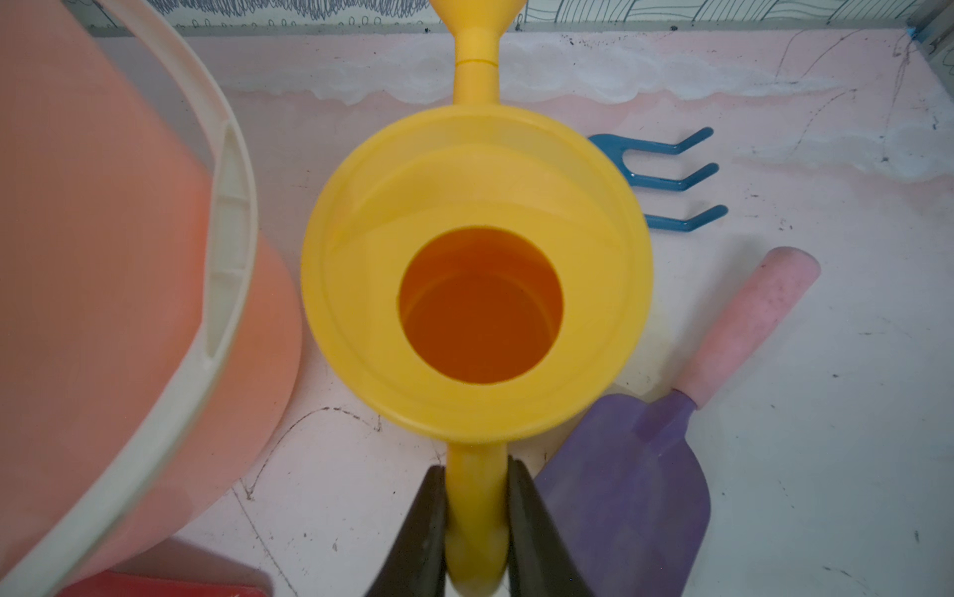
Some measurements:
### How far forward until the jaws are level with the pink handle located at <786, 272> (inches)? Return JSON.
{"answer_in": 4.2}

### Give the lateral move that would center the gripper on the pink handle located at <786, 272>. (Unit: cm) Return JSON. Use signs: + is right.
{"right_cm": 17.1}

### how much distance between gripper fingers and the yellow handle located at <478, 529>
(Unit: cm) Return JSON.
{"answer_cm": 1.4}

